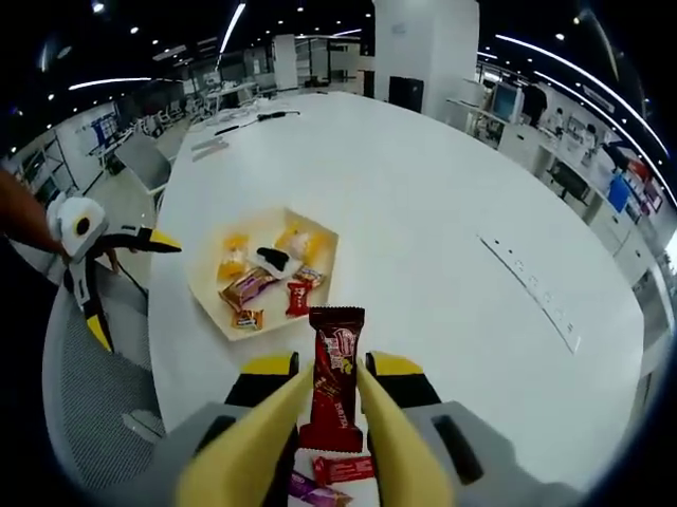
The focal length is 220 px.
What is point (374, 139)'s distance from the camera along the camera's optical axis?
2.098ft

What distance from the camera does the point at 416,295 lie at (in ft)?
0.927

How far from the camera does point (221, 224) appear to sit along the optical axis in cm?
38.7

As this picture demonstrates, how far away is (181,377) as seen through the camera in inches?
8.05

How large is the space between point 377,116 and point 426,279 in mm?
864

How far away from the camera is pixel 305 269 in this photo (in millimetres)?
295

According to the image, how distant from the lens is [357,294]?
287 millimetres

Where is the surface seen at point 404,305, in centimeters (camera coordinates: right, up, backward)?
(9.0, -6.4, -27.3)

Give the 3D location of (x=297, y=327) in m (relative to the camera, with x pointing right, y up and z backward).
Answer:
(-0.045, -0.087, -0.258)

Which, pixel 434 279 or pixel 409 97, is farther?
pixel 409 97

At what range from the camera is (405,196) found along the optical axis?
427 millimetres

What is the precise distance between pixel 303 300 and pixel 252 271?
3.23 inches

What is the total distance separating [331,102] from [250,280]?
4.056 ft

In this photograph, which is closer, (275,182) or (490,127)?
(275,182)

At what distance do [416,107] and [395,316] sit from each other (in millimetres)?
2762

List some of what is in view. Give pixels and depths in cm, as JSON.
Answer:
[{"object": "white table", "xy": [455, 201], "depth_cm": 42.2}, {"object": "dark red snack packet", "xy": [336, 364], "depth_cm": 12.0}, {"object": "tray", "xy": [330, 254], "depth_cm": 30.1}]

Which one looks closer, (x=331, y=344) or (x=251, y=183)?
(x=331, y=344)

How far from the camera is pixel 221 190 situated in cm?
46.8
